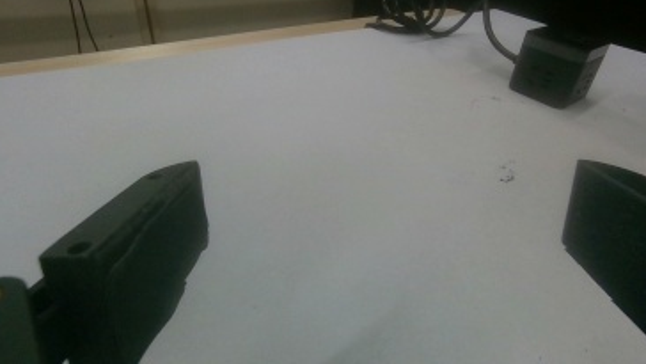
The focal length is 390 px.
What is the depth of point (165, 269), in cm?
6.9
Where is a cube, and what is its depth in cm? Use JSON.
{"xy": [558, 68], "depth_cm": 34.0}
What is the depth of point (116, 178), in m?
0.22
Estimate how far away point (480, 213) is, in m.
0.23
